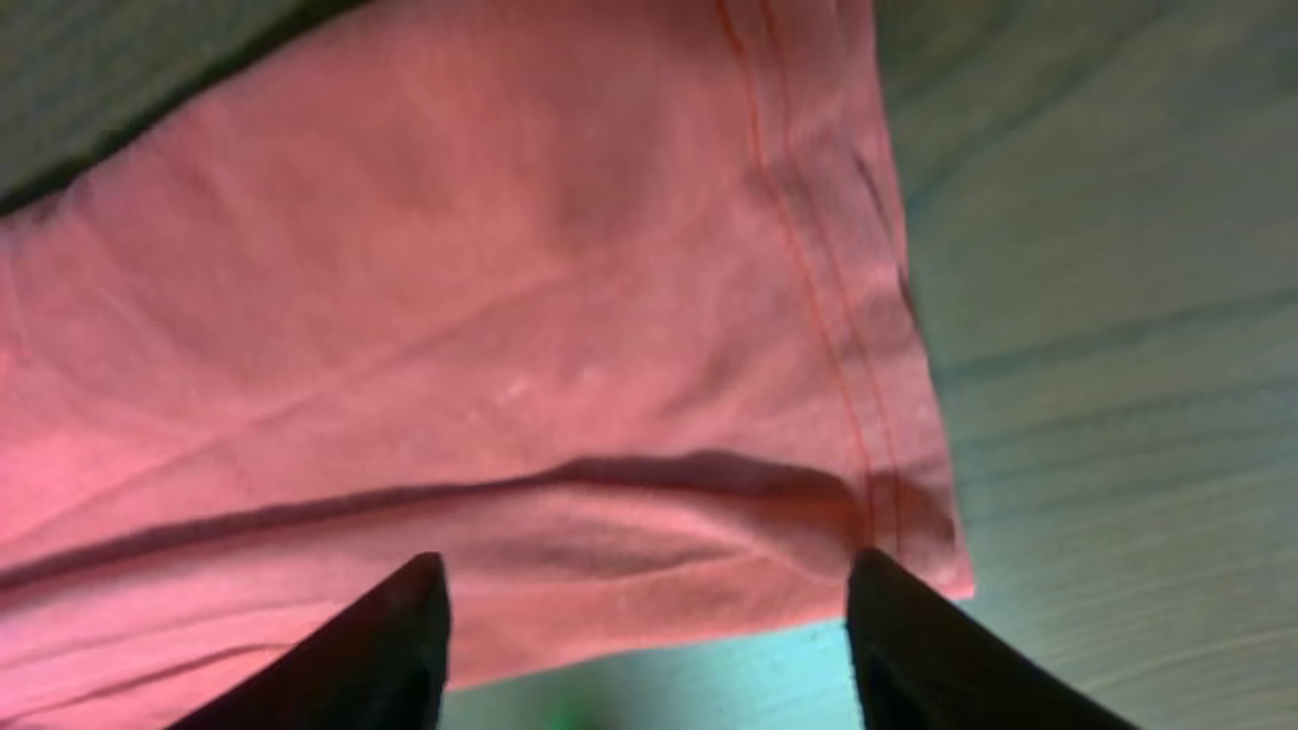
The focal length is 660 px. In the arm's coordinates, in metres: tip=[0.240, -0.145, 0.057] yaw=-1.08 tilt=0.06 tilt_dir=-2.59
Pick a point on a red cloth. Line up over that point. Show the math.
Red cloth: pixel (461, 305)
Where the gripper would land: (643, 367)
Gap right in the picture: about -0.041 m
Gap up in the picture: about 0.016 m
Picture right, in the arm's axes = (cos(yaw), sin(yaw)) = (cos(-1.08), sin(-1.08)) = (0.471, -0.882)
Picture up, in the arm's axes = (-sin(yaw), cos(yaw)) = (0.882, 0.471)
Move = gap right * picture right + gap up * picture up = -0.041 * (0.471, -0.882) + 0.016 * (0.882, 0.471) = (-0.005, 0.044) m
Goal = tip + move = (0.240, -0.145) + (-0.005, 0.044) = (0.235, -0.101) m
Length of the move = sqrt((-0.005)^2 + 0.044^2) = 0.044 m
Lined up before the move (within 0.02 m)? 0.044 >= 0.02, so no
